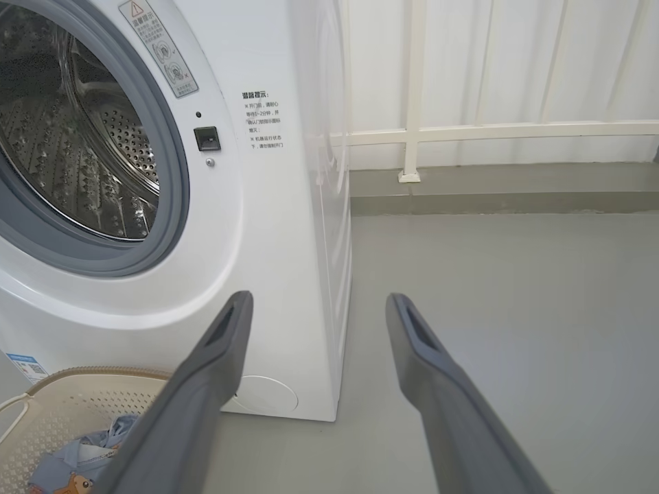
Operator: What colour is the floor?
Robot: The floor is grey.
Operator: How far away from the viewer does the white railing at <521, 130> sit?
Robot: Close to 98.6 cm.
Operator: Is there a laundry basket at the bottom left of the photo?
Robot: Yes, there is a laundry basket at the bottom left.
Operator: What's the spatial distance between point <611, 468> and the white railing at <521, 130>?
Robot: The distance is about 84.9 cm.
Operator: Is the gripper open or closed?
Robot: It is open.
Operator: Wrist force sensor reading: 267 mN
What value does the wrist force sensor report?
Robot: The wrist force sensor reports 267 mN.
